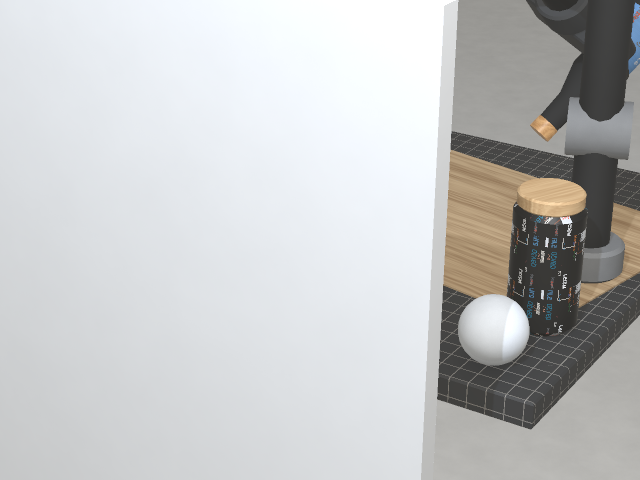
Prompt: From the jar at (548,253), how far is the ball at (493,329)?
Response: As the crow flies, the jar at (548,253) to the ball at (493,329) is 0.10 meters.

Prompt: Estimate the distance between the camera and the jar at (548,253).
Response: The jar at (548,253) sits 1.38 meters from the camera.

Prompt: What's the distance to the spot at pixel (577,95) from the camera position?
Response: In camera coordinates, the spot at pixel (577,95) has a depth of 1.77 meters.

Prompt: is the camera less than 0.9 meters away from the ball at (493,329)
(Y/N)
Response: N

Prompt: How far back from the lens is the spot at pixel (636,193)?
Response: The spot at pixel (636,193) has a depth from the camera of 1.76 meters.

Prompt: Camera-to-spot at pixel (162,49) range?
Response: In camera coordinates, the spot at pixel (162,49) has a depth of 1.10 meters.

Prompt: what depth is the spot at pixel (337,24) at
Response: The spot at pixel (337,24) is at a depth of 1.00 meters.

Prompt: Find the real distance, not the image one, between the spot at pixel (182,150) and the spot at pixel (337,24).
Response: The Euclidean distance from the spot at pixel (182,150) to the spot at pixel (337,24) measures 0.18 meters.

